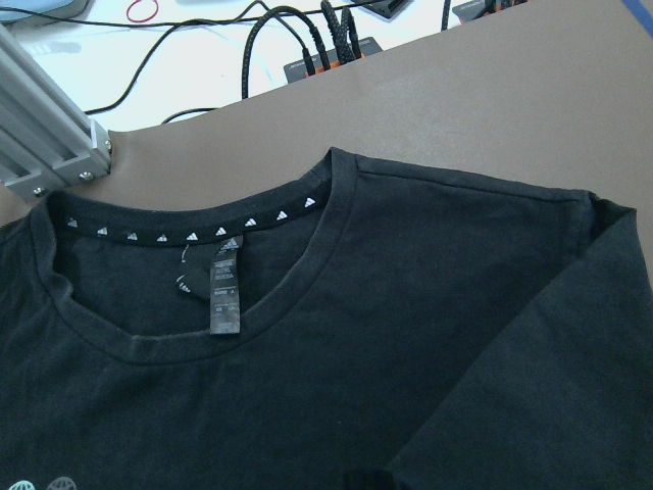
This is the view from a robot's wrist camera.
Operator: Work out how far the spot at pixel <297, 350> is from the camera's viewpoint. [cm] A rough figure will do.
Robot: 25 cm
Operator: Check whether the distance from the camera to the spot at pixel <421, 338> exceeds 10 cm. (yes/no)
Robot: yes
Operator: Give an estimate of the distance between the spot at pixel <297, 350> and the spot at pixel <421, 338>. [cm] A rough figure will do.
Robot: 7 cm
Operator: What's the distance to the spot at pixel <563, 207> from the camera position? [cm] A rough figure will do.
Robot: 26 cm
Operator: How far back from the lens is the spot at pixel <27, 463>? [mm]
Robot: 250 mm
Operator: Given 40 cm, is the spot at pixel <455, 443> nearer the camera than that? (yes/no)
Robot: yes
